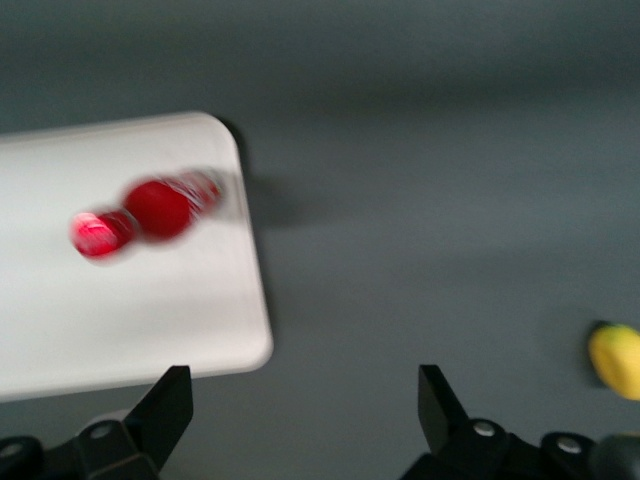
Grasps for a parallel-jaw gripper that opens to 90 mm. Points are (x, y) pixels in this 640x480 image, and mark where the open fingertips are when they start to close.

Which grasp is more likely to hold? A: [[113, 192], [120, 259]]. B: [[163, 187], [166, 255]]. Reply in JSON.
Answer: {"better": "A", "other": "slips"}

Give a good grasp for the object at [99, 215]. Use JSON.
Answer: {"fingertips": [[100, 191], [140, 263]]}

